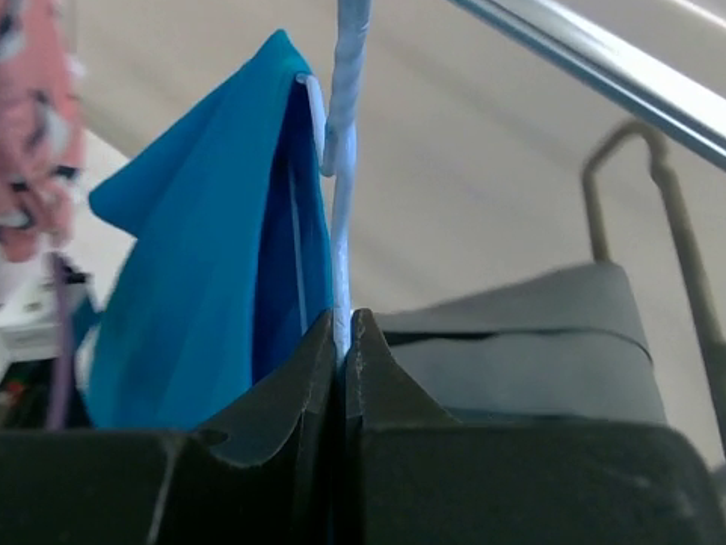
Euclidean point (403, 251)–point (311, 351) (metres) = 0.686
camera range to point (599, 77) (metres) = 0.220
Distance (point (450, 286), point (68, 113)) (metres) = 0.489
